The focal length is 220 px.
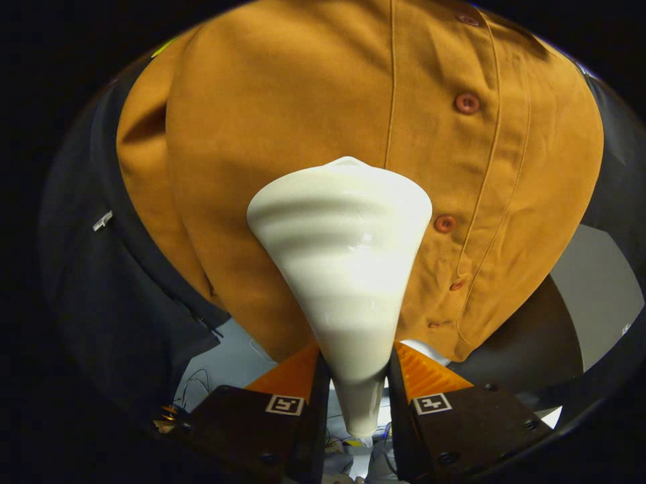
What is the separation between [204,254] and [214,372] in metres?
1.11

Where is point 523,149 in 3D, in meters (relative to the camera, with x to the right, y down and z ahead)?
(0.127, -0.075, 0.087)

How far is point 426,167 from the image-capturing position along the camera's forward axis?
10.7cm

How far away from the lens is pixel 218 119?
0.09m

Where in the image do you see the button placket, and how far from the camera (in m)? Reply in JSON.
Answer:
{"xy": [455, 168], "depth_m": 0.105}

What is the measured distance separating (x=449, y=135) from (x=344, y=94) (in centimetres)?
6.1

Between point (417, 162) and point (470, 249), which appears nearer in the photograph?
point (417, 162)

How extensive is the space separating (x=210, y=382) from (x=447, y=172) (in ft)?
4.24

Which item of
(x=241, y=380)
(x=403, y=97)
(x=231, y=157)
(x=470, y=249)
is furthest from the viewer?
(x=241, y=380)

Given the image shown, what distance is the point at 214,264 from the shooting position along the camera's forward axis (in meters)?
0.14

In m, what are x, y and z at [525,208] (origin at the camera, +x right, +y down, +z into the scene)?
(0.157, -0.034, 0.117)

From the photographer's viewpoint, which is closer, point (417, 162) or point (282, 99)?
point (282, 99)

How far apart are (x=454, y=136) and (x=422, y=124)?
0.066ft

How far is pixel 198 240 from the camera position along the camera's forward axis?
0.13 meters

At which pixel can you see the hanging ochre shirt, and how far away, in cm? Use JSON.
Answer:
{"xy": [274, 101], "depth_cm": 8.5}

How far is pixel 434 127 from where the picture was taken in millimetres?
91

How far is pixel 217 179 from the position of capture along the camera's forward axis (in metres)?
0.11

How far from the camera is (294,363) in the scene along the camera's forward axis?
0.10m

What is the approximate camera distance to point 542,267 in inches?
5.37
